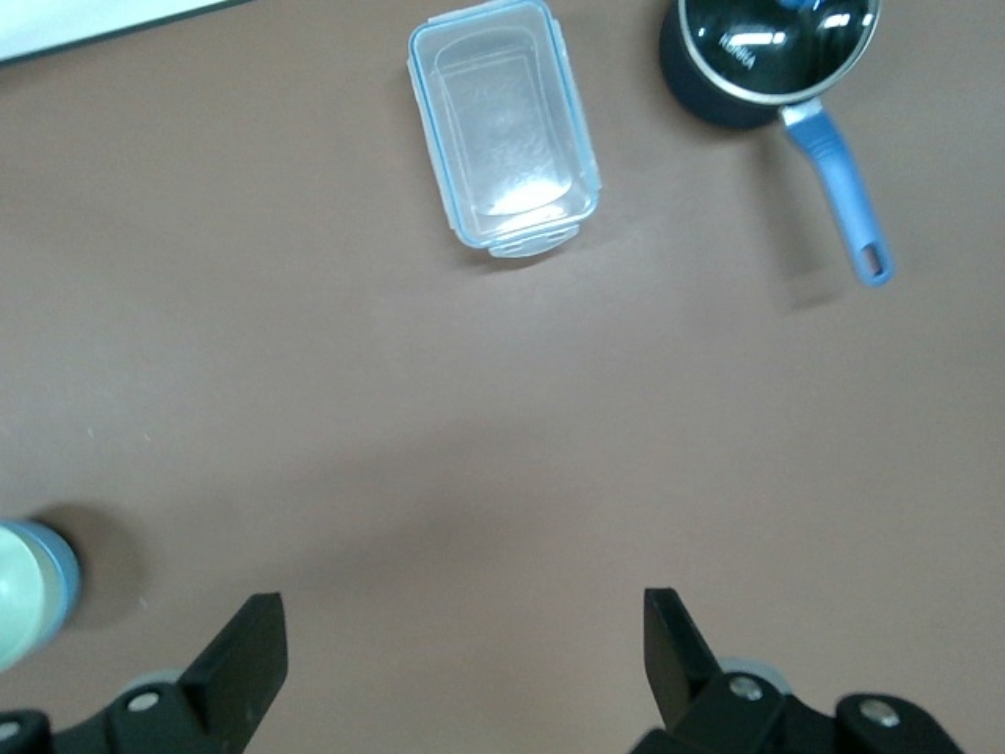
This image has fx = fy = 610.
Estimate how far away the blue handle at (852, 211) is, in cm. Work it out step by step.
Real size ≈ 17.2 cm
Opposite edges: (801, 105), (886, 282)
Size in the image = sqrt((886 - 801)^2 + (282 - 105)^2) = 196 px
Distance from the camera = focal length * real size / size in the image = 610 * 17.2 / 196 = 53.5 cm
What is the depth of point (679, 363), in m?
0.61
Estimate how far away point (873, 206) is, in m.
0.60
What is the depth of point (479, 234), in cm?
55.0
